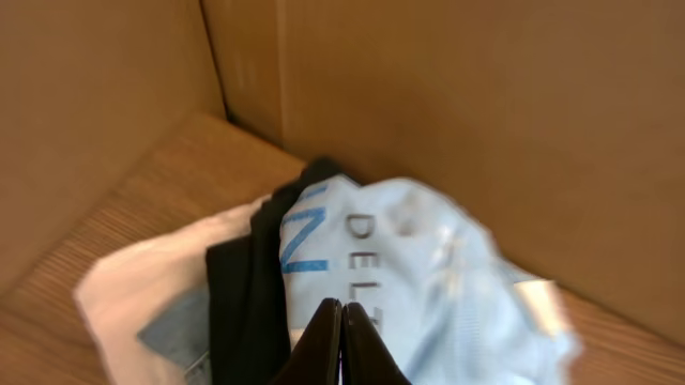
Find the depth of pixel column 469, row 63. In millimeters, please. Maybe 234 millimeters.
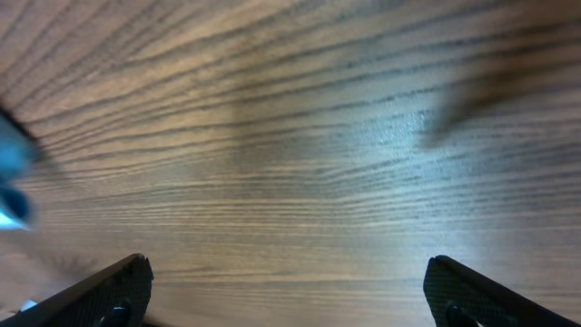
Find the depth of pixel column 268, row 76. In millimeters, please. Maybe 108 millimeters.
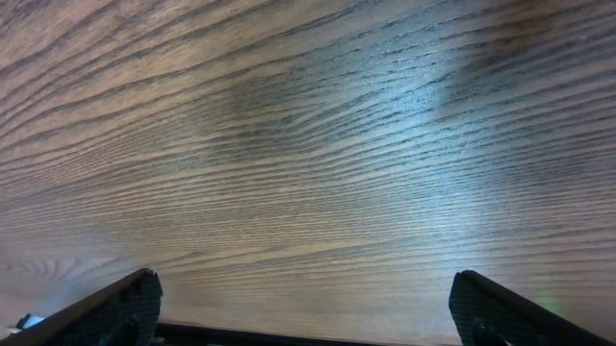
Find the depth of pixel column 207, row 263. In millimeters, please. Maybe 251 millimeters.
